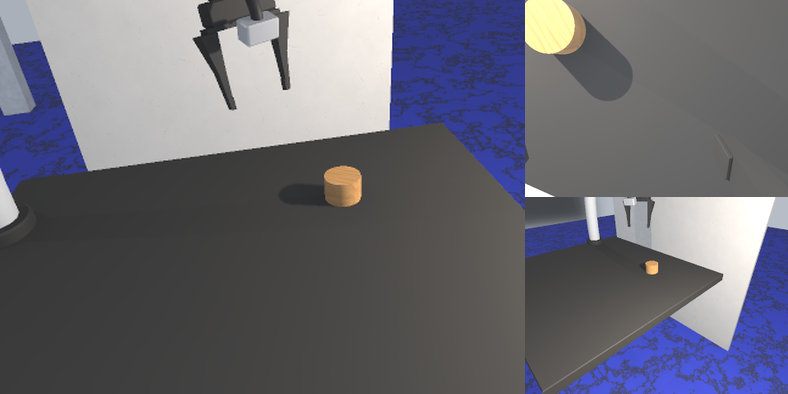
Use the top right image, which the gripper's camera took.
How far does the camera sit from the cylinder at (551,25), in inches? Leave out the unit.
7.3

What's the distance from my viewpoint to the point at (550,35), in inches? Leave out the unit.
7.4

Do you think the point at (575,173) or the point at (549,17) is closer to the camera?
point at (549,17)

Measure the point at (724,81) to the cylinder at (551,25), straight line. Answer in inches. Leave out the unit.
6.9

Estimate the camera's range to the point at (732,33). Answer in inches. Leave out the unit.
9.0

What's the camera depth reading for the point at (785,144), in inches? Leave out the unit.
9.9

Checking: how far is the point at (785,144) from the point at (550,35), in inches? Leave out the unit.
10.4

